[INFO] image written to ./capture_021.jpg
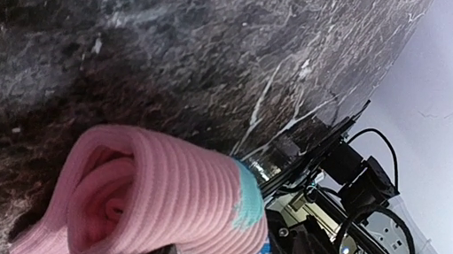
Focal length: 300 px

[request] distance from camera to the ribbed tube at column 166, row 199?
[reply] About 7.3 centimeters from the camera.
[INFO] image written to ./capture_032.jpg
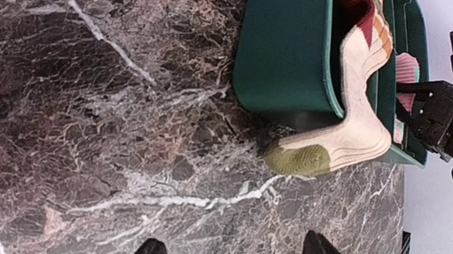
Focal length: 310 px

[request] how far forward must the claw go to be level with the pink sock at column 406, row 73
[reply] 23.2 centimeters forward.
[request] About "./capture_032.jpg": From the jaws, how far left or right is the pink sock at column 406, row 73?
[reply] That's 20.4 centimeters right.
